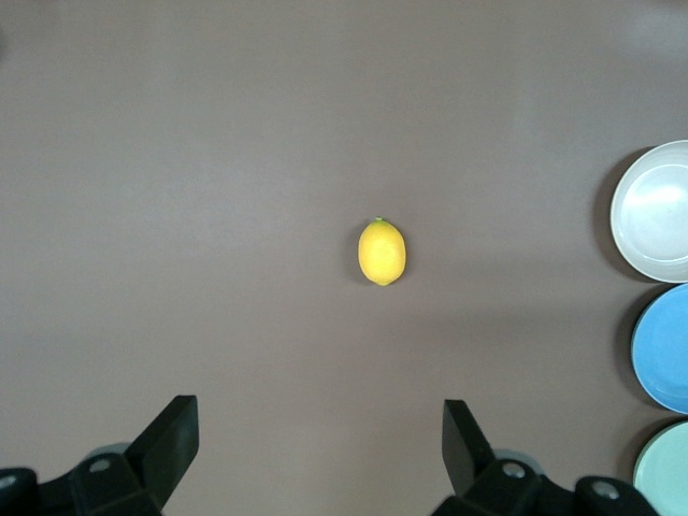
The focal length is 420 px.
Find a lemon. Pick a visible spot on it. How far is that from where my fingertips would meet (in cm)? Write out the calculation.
Where the fingertips would meet: at (321, 420), depth ≈ 16.4 cm
Lemon: at (381, 244), depth ≈ 55.0 cm
Forward = object depth − fingertip depth = 55.0 − 16.4 = 38.6 cm
Right of the fingertips ≈ 5.5 cm
Down from the fingertips ≈ -8.6 cm
Total distance = √(forward² + right² + down²) = √(38.6² + 5.5² + (-8.6)²) = 39.9 cm
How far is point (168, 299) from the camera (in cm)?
61.5
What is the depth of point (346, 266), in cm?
61.0
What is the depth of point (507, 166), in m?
0.597
